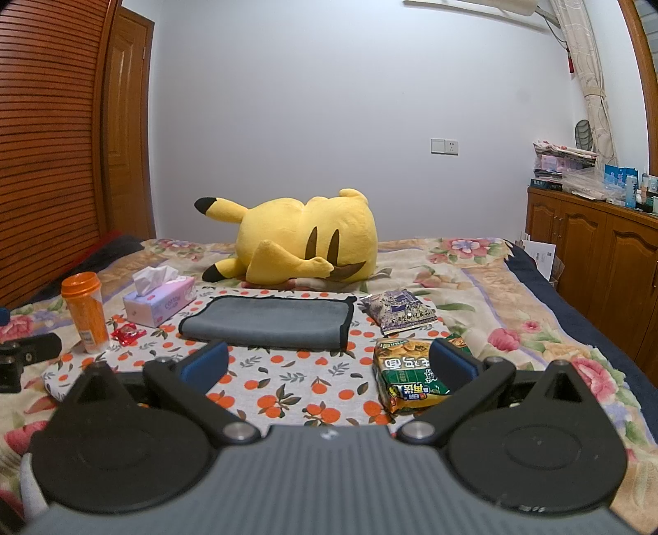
Which is closer: pixel (321, 505), pixel (371, 145)?
Pixel (321, 505)
Say the depth of pixel (230, 162). Roughly is fine.
1.8 m
Which is closer to the camera if you compare pixel (145, 302) and pixel (429, 214)?
Pixel (145, 302)
